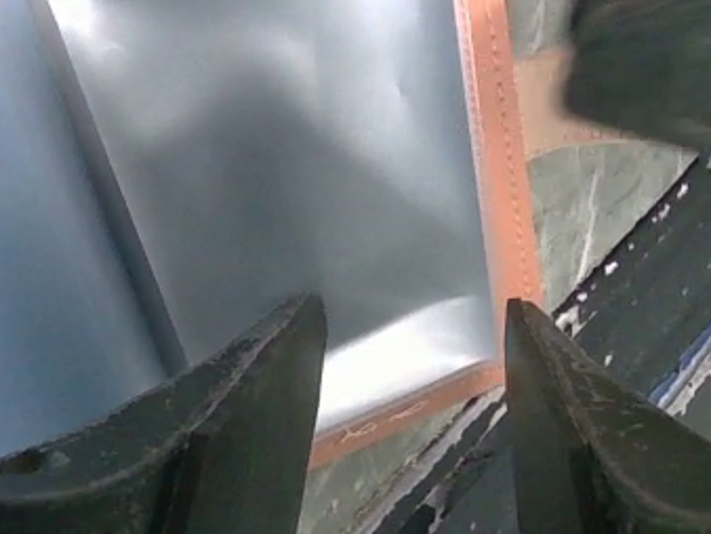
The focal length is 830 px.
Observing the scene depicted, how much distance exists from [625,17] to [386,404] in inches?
4.10

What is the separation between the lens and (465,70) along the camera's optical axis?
141 mm

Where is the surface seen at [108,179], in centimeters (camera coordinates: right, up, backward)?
(-3.8, 1.4, -13.3)

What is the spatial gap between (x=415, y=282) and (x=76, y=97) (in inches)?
2.59

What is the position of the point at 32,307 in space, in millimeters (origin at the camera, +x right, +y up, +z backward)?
(-48, -6, -129)

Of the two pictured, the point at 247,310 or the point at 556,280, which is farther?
the point at 556,280

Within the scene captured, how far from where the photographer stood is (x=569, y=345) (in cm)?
12.2

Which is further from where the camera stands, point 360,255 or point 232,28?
point 360,255

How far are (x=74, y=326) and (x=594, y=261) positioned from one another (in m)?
0.150

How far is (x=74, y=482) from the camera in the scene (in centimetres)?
7.3

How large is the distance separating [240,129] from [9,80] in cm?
3.5

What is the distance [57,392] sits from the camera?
0.133 metres

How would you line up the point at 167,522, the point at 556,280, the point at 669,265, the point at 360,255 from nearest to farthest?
the point at 167,522
the point at 360,255
the point at 556,280
the point at 669,265

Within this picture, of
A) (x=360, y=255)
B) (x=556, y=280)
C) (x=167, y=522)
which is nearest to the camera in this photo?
(x=167, y=522)

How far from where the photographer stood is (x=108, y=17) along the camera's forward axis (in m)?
0.126

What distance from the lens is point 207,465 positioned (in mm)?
92

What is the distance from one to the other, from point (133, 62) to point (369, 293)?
0.058 meters

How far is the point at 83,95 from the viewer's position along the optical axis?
0.421ft

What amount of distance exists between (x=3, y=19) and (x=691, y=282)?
0.734 ft

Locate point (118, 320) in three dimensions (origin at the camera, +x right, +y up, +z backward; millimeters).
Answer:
(-38, -8, -137)

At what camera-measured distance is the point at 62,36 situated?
125 millimetres

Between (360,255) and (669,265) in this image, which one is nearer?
(360,255)

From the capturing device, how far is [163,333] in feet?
0.474
